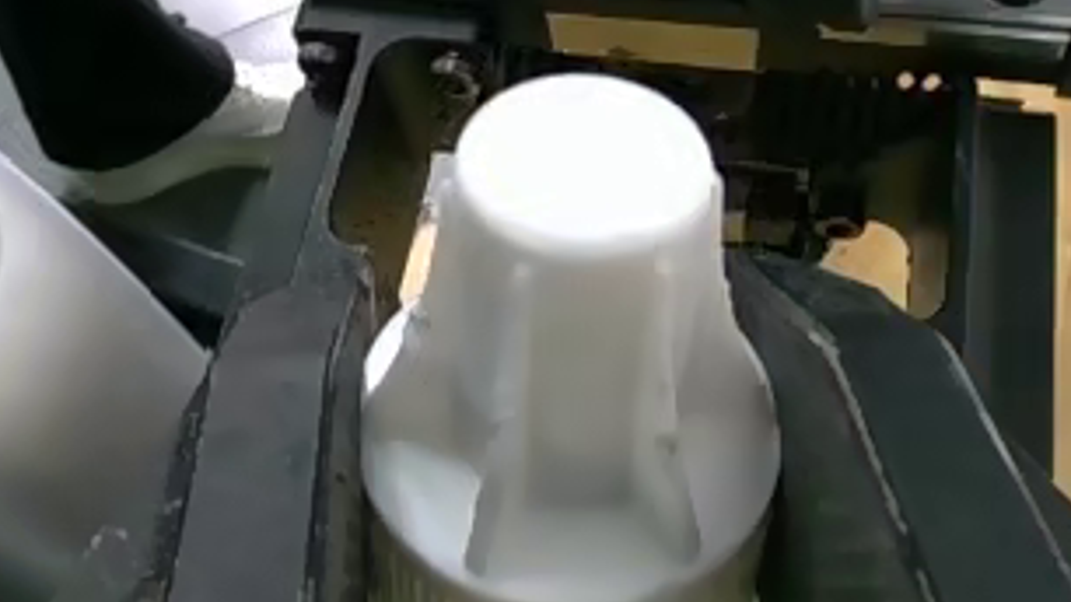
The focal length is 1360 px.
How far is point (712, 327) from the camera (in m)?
0.080
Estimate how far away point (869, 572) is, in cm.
6.8
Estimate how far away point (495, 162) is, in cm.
7.8
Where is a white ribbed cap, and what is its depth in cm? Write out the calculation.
Position in the image: (565, 442)
Edges: (365, 418), (771, 418)
Size in pixels = 771 - 365 = 406 px
Actual size ~ 2.5 cm
Distance = focal length * actual size / size in pixels = 1360 * 2.5 / 406 = 8.4 cm
